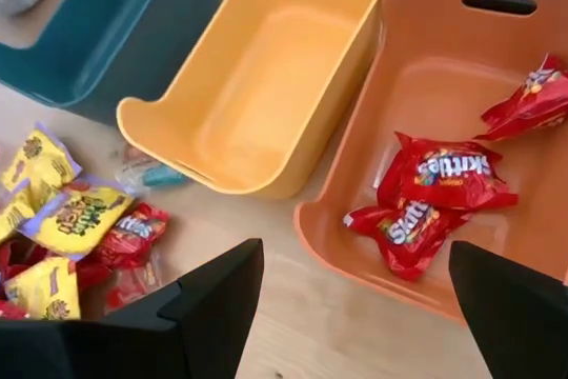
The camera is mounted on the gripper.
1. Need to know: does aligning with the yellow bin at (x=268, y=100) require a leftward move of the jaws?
yep
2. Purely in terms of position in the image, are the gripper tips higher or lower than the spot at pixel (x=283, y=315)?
higher
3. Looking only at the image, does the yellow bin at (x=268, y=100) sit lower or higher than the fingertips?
higher
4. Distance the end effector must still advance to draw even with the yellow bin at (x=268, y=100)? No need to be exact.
23cm
